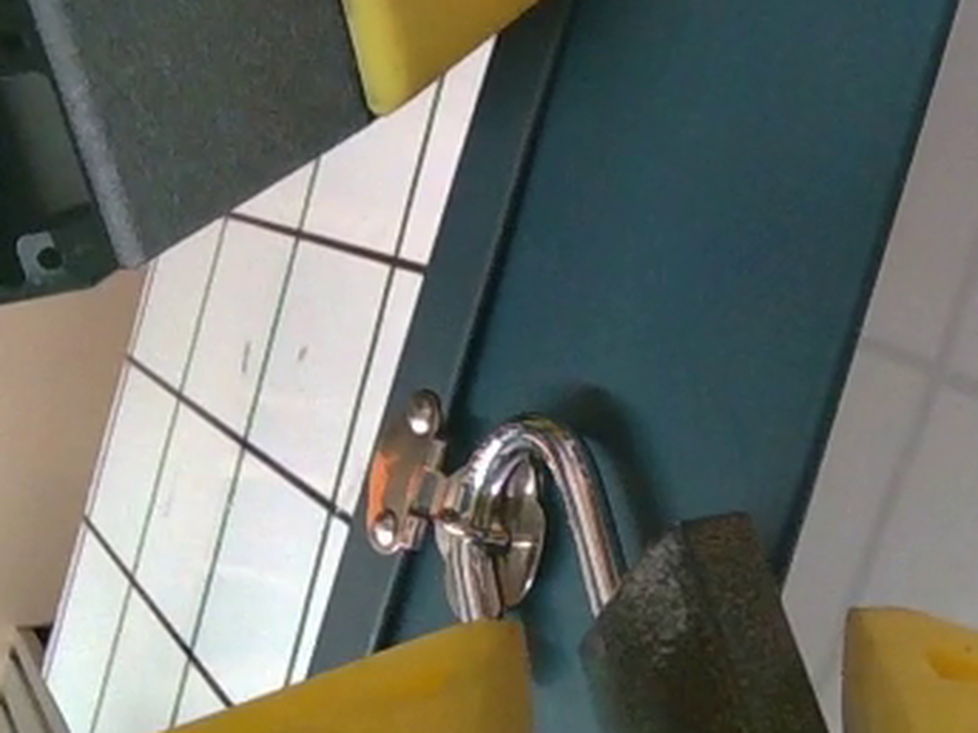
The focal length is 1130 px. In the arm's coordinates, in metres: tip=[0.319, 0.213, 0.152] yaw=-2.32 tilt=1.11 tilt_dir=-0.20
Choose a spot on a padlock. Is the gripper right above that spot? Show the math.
Padlock: pixel (715, 717)
Spot straight below the gripper: (680, 673)
Offset right in the image ~ 0.005 m
Offset up in the image ~ -0.004 m
Image right, in the arm's axes = (cos(yaw), sin(yaw)) = (cos(-2.32), sin(-2.32)) = (-0.681, -0.732)
Image up, in the arm's axes = (-sin(yaw), cos(yaw)) = (0.732, -0.681)
Move = offset right * image right + offset up * image up = 0.005 * (-0.681, -0.732) + (-0.004) * (0.732, -0.681) = (-0.006, -0.001) m
New position = tip + move = (0.319, 0.213) + (-0.006, -0.001) = (0.313, 0.212) m
Length of the move = sqrt((-0.006)**2 + (-0.001)**2) = 0.006 m
Lined up (within 0.02 m)? 0.006 < 0.02, so yes
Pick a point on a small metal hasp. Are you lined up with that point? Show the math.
Small metal hasp: pixel (407, 492)
Spot straight below the gripper: (680, 673)
Offset right in the image ~ -0.059 m
Offset up in the image ~ 0.025 m
Image right, in the arm's axes = (cos(yaw), sin(yaw)) = (cos(-2.32), sin(-2.32)) = (-0.681, -0.732)
Image up, in the arm's axes = (-sin(yaw), cos(yaw)) = (0.732, -0.681)
Move = offset right * image right + offset up * image up = -0.059 * (-0.681, -0.732) + 0.025 * (0.732, -0.681) = (0.058, 0.026) m
New position = tip + move = (0.319, 0.213) + (0.058, 0.026) = (0.377, 0.239) m
Length of the move = sqrt(0.058**2 + 0.026**2) = 0.064 m
Lined up (within 0.02 m)? 0.064 >= 0.02, so no
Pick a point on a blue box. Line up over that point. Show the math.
Blue box: pixel (715, 223)
Spot straight below the gripper: (680, 673)
Offset right in the image ~ -0.005 m (measured in the arm's xy plane; from this camera angle, the point appears right of the landing spot)
Offset up in the image ~ 0.046 m
Image right, in the arm's axes = (cos(yaw), sin(yaw)) = (cos(-2.32), sin(-2.32)) = (-0.681, -0.732)
Image up, in the arm's axes = (-sin(yaw), cos(yaw)) = (0.732, -0.681)
Move = offset right * image right + offset up * image up = -0.005 * (-0.681, -0.732) + 0.046 * (0.732, -0.681) = (0.037, -0.028) m
New position = tip + move = (0.319, 0.213) + (0.037, -0.028) = (0.356, 0.185) m
Length of the move = sqrt(0.037**2 + (-0.028)**2) = 0.046 m
Lined up to begin with (within 0.02 m)? 0.046 >= 0.02, so no
